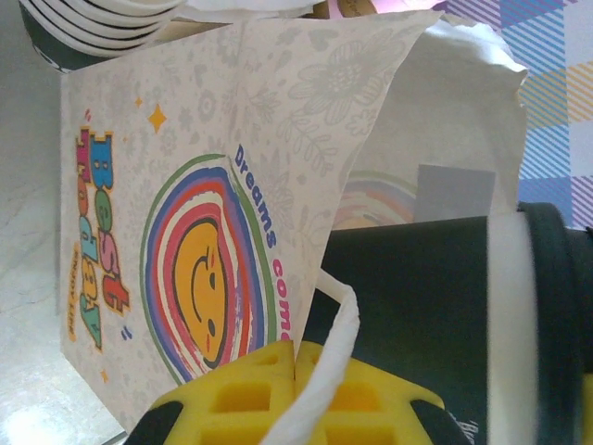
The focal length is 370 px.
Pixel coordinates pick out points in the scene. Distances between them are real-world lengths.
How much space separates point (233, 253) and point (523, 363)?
9.1 centimetres

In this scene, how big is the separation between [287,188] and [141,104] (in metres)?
0.122

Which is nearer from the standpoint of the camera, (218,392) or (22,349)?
(218,392)

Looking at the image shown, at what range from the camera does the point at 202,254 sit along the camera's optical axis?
150 millimetres

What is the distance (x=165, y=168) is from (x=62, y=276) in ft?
0.645

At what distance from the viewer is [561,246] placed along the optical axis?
0.090 meters

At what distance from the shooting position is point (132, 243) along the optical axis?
19.6 cm

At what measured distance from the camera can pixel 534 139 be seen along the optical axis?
628 millimetres

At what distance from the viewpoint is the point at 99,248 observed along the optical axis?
0.233 m

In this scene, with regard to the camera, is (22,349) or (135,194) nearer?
(135,194)

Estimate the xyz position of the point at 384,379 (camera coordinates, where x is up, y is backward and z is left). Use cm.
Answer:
(-3.0, -7.0, -1.8)

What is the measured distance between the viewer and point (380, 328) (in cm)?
11.1

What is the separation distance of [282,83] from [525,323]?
0.091 meters

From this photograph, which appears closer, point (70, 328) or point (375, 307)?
point (375, 307)

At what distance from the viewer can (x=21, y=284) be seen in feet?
0.959

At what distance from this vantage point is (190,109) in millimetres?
154

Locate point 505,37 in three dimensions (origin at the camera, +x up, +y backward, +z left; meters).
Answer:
(0.320, -0.618, -0.368)
